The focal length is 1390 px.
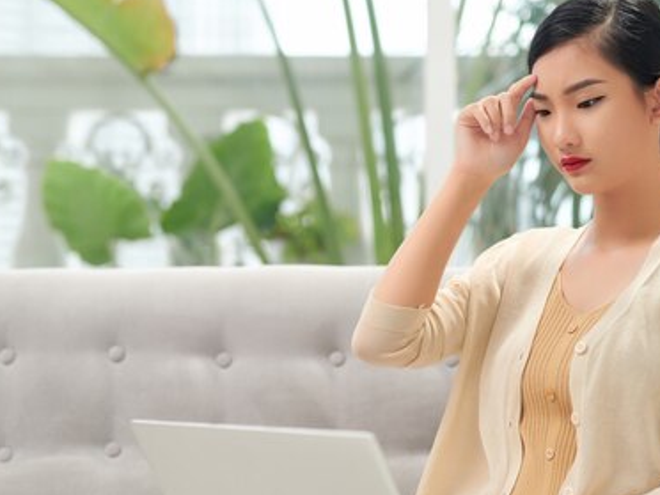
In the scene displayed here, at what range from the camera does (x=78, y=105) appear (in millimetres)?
3648

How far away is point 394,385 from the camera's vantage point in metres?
2.19

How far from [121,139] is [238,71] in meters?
0.35

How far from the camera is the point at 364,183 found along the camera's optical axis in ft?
11.9

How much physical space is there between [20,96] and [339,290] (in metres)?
1.68

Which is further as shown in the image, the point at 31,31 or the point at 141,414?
the point at 31,31

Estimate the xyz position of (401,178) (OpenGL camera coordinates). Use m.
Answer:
(0.19, 0.18, -3.60)

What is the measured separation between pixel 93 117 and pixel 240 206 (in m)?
0.46

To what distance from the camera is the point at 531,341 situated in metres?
1.73

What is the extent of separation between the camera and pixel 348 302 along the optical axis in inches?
87.9

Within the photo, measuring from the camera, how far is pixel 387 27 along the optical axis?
362 centimetres

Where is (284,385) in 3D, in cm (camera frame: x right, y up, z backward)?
(-7, -22, -220)

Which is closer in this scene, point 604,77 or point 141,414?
point 604,77

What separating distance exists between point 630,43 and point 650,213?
8.7 inches

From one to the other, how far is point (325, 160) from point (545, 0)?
0.70 m

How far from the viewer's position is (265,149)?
362cm

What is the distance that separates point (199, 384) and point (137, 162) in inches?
60.2

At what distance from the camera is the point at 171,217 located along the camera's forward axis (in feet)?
11.8

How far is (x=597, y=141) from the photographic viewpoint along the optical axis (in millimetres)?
1681

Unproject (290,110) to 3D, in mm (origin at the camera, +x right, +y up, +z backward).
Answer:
(-105, 360, -3676)

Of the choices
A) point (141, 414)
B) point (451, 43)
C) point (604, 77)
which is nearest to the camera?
point (604, 77)

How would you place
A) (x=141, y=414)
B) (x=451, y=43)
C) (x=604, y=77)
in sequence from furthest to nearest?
(x=451, y=43) → (x=141, y=414) → (x=604, y=77)
